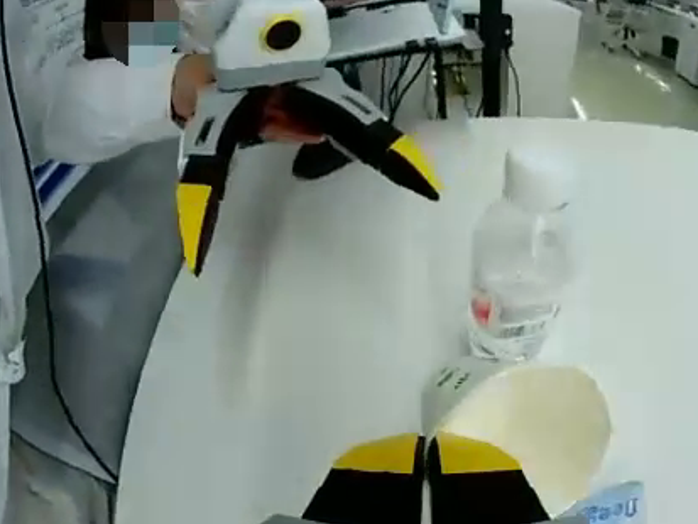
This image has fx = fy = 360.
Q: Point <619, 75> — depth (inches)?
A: From where the picture was taken, point <619, 75> is about 88.0 inches away.
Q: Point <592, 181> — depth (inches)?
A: From where the picture was taken, point <592, 181> is about 14.1 inches away.
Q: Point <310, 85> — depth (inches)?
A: From where the picture was taken, point <310, 85> is about 9.2 inches away.
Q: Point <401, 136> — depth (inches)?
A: From where the picture was taken, point <401, 136> is about 9.2 inches away.
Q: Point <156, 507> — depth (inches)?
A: From where the picture was taken, point <156, 507> is about 8.9 inches away.
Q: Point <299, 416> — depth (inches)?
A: From where the picture was taken, point <299, 416> is about 10.3 inches away.
